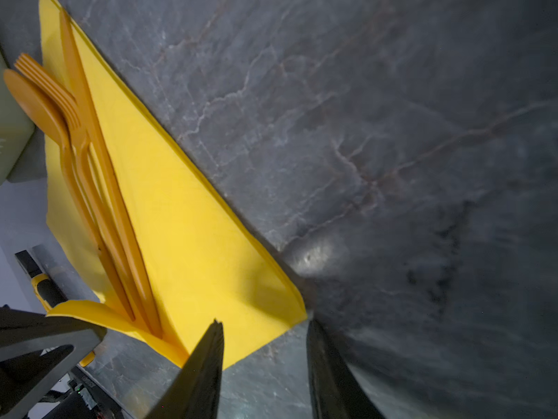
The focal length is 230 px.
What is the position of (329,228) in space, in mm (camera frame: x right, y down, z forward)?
(17, 6, 80)

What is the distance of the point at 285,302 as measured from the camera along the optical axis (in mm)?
97

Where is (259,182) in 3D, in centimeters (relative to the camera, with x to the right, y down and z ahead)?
(-0.8, -1.0, 8.7)

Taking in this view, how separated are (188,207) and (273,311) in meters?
0.06

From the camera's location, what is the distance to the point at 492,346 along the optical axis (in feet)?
0.23

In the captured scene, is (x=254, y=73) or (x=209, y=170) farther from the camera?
(x=209, y=170)

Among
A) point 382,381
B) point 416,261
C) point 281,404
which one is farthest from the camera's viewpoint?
point 281,404

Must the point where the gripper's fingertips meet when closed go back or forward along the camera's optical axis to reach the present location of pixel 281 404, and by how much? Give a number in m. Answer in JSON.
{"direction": "forward", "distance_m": 0.031}

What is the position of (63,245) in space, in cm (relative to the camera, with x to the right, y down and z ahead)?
(-21.1, 3.3, 21.8)

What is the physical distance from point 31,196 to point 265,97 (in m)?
0.31

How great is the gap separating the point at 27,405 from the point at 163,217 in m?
0.15

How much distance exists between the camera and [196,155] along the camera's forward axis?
0.10m

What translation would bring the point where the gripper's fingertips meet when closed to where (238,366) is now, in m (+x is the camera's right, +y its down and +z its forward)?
(-0.017, 0.036, 0.040)

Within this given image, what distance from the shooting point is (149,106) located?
0.10m

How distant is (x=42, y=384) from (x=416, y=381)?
0.710 feet

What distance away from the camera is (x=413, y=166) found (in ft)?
0.21

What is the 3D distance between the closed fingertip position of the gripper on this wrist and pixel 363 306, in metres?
0.04

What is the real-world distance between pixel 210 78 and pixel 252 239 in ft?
0.19

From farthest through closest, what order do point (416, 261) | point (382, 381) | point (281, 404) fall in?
point (281, 404)
point (382, 381)
point (416, 261)

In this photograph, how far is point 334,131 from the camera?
0.07 metres

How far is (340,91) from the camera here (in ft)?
0.21

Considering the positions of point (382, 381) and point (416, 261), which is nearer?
point (416, 261)

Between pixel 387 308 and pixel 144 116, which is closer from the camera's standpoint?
pixel 387 308

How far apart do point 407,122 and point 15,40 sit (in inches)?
9.70

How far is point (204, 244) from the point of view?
0.11m

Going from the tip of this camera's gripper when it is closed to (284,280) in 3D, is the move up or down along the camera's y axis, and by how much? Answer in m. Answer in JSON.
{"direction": "up", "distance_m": 0.021}

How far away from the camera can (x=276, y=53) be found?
0.226 feet
